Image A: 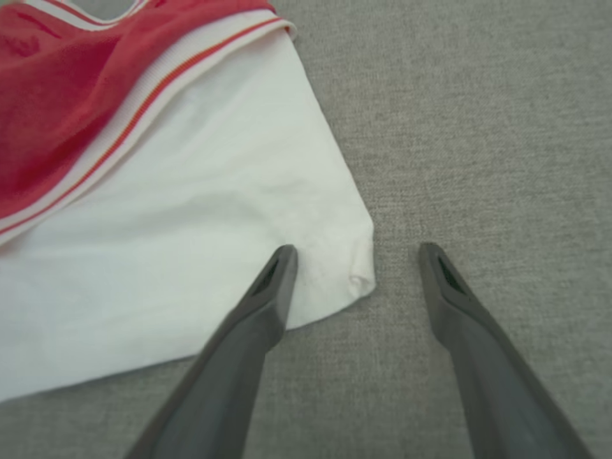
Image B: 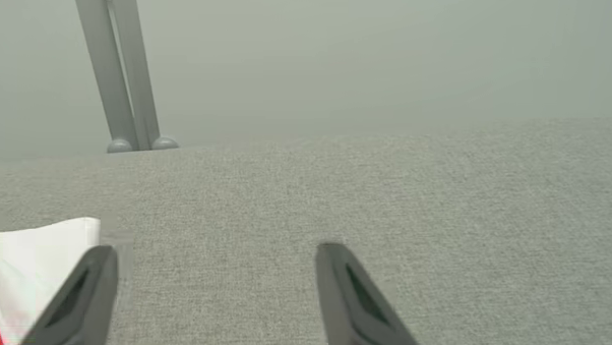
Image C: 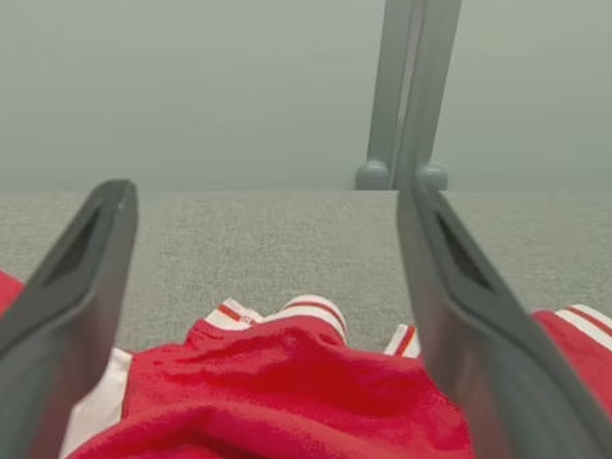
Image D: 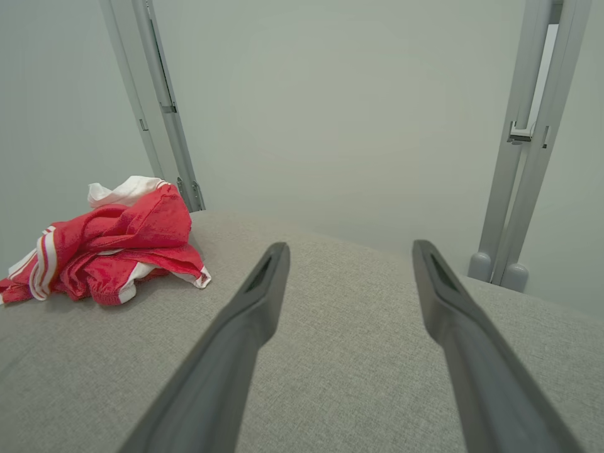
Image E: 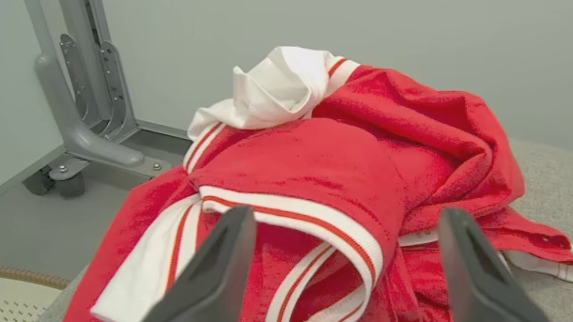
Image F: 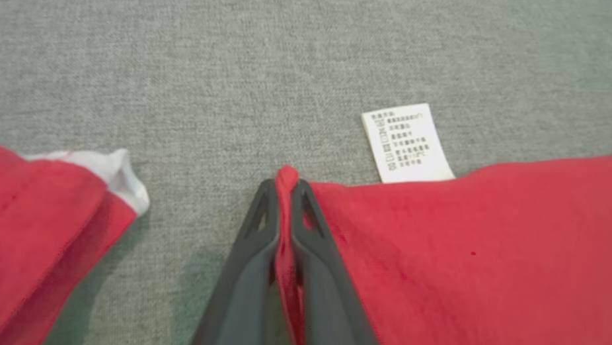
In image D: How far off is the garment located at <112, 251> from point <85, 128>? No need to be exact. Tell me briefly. 0.73 metres or so.
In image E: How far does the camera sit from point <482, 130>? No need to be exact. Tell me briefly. About 0.23 metres from the camera.
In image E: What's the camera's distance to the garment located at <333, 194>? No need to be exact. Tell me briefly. It's 0.20 metres away.
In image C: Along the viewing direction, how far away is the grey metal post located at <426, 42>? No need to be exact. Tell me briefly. Close to 0.71 metres.
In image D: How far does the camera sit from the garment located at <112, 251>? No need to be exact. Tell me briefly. About 0.38 metres from the camera.
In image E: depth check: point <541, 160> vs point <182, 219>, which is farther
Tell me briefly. Point <541, 160> sits farther back.
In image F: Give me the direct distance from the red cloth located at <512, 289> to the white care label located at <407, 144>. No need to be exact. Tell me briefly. Somewhere around 0.06 metres.
